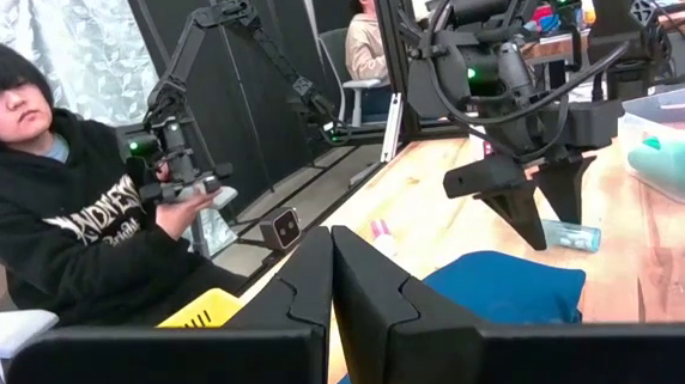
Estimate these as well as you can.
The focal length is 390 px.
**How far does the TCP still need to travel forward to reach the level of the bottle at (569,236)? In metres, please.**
0.246

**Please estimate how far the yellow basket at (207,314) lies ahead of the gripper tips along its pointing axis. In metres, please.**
0.207

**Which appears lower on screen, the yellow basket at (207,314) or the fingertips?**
the yellow basket at (207,314)

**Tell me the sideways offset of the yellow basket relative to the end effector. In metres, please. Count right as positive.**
-0.099

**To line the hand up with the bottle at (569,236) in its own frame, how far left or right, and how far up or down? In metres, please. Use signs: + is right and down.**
(0.259, 0.130)

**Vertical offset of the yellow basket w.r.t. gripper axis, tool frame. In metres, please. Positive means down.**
0.192

